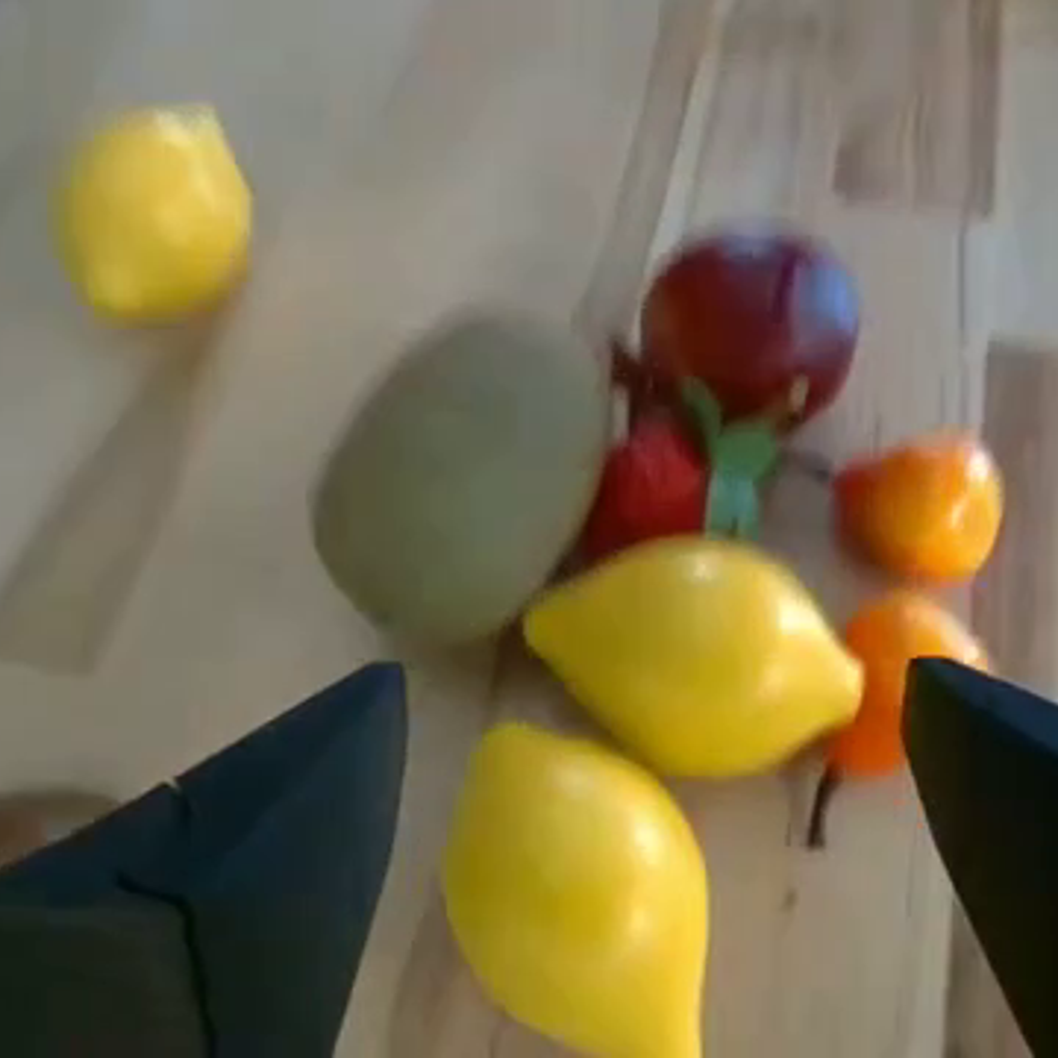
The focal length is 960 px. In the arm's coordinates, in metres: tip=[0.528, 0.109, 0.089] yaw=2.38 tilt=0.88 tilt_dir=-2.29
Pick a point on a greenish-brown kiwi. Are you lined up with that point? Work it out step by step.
Greenish-brown kiwi: at (462, 477)
Where the gripper would land, going straight down: (660, 802)
Gap right in the picture ≈ -0.034 m
Gap up in the picture ≈ 0.056 m
Picture right, in the arm's axes = (cos(yaw), sin(yaw)) = (cos(2.38), sin(2.38)) = (-0.724, 0.690)
Picture up, in the arm's axes = (-sin(yaw), cos(yaw)) = (-0.690, -0.724)
Move = gap right × picture right + gap up × picture up = -0.034 × (-0.724, 0.690) + 0.056 × (-0.690, -0.724) = (-0.014, -0.064) m
New position = tip + move = (0.528, 0.109) + (-0.014, -0.064) = (0.514, 0.045) m
Length of the move = √((-0.014)² + (-0.064)²) = 0.066 m
Lined up (within 0.02 m)? 0.066 ≥ 0.02, so no
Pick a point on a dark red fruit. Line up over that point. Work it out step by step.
Dark red fruit: at (753, 312)
Where the gripper would land, going straight down: (660, 802)
Gap right in the picture ≈ 0.021 m
Gap up in the picture ≈ 0.094 m
Picture right, in the arm's axes = (cos(yaw), sin(yaw)) = (cos(2.38), sin(2.38)) = (-0.724, 0.690)
Picture up, in the arm's axes = (-sin(yaw), cos(yaw)) = (-0.690, -0.724)
Move = gap right × picture right + gap up × picture up = 0.021 × (-0.724, 0.690) + 0.094 × (-0.690, -0.724) = (-0.080, -0.054) m
New position = tip + move = (0.528, 0.109) + (-0.080, -0.054) = (0.448, 0.055) m
Length of the move = √((-0.080)² + (-0.054)²) = 0.097 m
Lined up before the move (within 0.02 m)? 0.097 ≥ 0.02, so no
